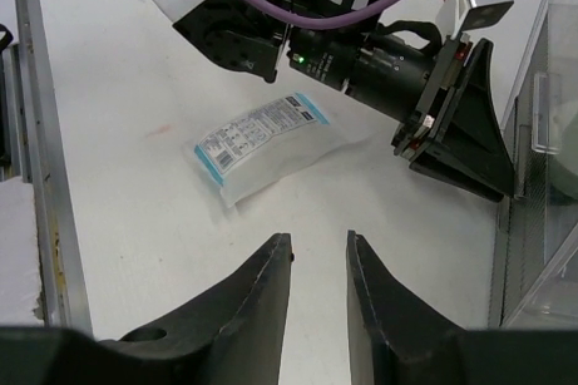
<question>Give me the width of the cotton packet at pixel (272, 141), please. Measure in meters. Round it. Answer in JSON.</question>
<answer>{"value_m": 0.07}</answer>
